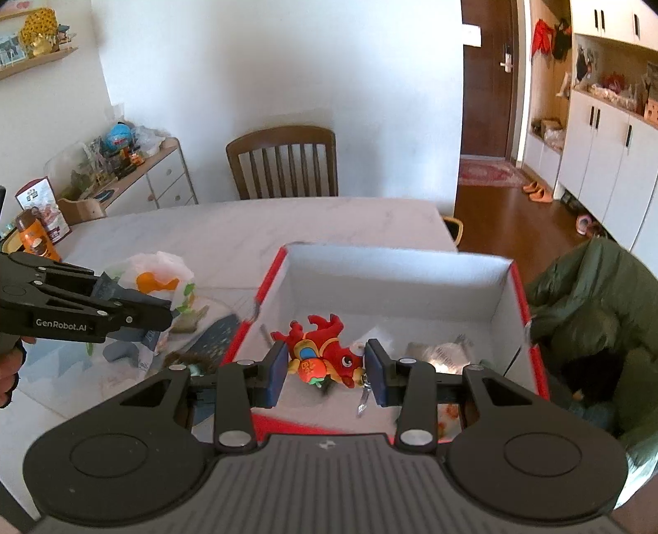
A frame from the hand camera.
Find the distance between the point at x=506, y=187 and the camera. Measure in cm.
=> ~222.5 cm
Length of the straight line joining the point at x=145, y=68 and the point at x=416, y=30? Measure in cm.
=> ~117.8 cm
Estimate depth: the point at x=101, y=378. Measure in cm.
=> ~35.2 cm
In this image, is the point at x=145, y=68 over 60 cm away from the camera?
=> yes
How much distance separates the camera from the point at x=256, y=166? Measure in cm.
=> ~122.9 cm
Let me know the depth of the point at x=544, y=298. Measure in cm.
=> ~61.2 cm
